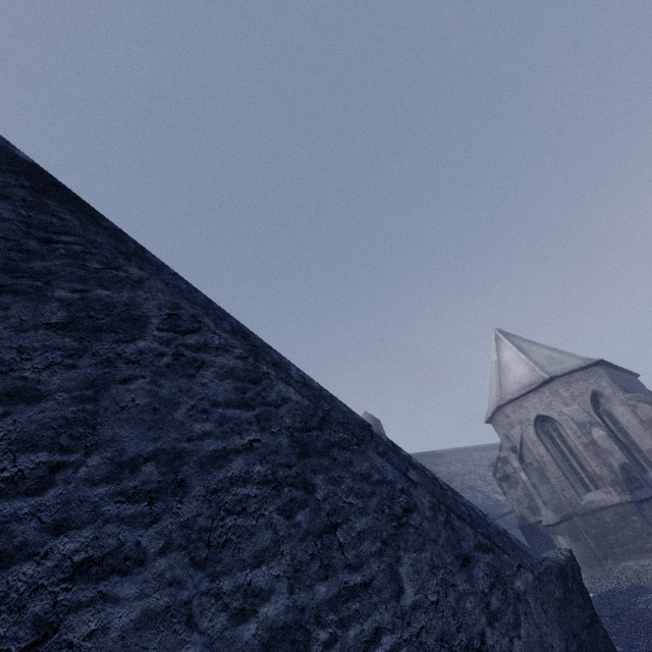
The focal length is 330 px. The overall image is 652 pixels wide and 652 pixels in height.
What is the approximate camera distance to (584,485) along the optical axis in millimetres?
14477

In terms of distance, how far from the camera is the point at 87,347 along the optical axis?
184 centimetres

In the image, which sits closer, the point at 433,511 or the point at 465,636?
the point at 465,636

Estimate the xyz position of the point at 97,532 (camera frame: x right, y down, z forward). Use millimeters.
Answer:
(-974, 878, 1388)

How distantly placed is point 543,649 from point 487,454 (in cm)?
3810

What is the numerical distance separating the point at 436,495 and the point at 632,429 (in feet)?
58.1

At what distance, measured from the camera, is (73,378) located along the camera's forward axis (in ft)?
5.59

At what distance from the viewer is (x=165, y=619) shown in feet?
4.38

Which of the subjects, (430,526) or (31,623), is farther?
(430,526)

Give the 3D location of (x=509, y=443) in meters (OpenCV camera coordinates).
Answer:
(10.06, 6.44, 17.84)

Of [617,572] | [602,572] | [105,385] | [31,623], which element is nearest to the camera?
[31,623]

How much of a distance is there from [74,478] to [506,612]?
9.16 ft

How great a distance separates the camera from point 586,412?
14.7 m

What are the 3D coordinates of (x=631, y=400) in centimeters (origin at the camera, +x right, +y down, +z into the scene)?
(1381, 339, 1476)

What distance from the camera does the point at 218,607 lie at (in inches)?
56.9

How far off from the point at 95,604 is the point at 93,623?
58 mm

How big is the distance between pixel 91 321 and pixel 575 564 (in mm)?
4359

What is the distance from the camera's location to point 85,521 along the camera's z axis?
139 cm

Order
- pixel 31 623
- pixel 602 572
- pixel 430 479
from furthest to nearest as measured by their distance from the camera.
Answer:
1. pixel 602 572
2. pixel 430 479
3. pixel 31 623

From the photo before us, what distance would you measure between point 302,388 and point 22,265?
1.90 metres

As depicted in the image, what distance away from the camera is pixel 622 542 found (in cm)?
1291

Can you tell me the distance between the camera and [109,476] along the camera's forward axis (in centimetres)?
153

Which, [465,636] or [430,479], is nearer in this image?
[465,636]
